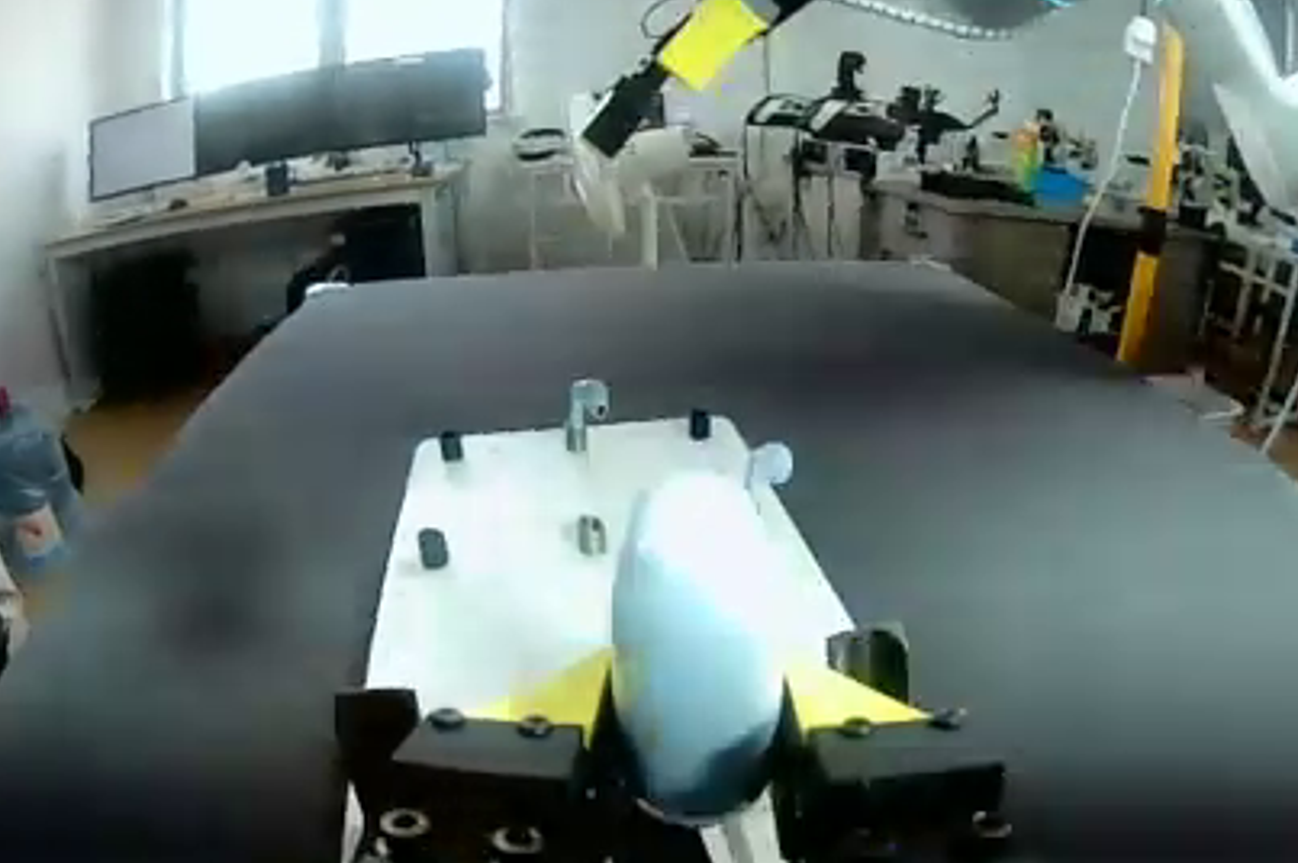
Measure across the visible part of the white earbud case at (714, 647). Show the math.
True size ≈ 2.4 cm
Edge pixels: (613, 647), (784, 647)
Size in the image = 784 - 613 = 171 px
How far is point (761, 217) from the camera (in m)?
2.57
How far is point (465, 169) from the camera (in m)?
2.31
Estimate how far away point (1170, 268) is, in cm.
174.1
